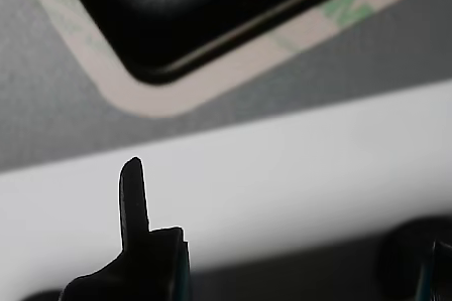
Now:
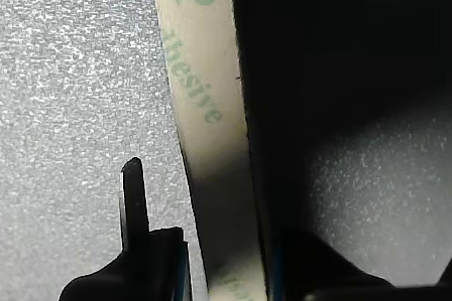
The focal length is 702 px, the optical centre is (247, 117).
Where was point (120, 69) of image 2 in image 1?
out of view
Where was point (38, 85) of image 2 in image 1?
out of view
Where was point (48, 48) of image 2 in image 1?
out of view
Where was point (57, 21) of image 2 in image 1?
out of view
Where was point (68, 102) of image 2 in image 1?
out of view
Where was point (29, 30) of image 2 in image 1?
out of view
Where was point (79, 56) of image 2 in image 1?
out of view
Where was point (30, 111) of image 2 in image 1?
out of view
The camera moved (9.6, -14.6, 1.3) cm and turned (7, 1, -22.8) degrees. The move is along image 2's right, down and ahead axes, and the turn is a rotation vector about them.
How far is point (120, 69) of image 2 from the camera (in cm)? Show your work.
Match in image 1: out of view, so can't triangulate
Estimated depth ≈ 14.0 cm
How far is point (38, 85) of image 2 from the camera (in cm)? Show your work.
Match in image 1: out of view, so can't triangulate
Estimated depth ≈ 14.2 cm
